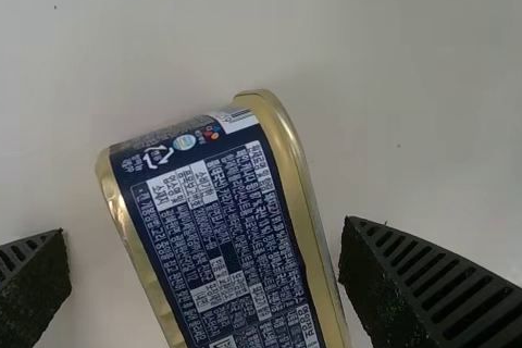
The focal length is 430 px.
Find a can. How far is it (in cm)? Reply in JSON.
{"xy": [210, 197], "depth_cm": 11.0}
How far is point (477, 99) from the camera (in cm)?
18.9
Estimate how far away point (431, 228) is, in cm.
20.4
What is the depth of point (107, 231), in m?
0.159
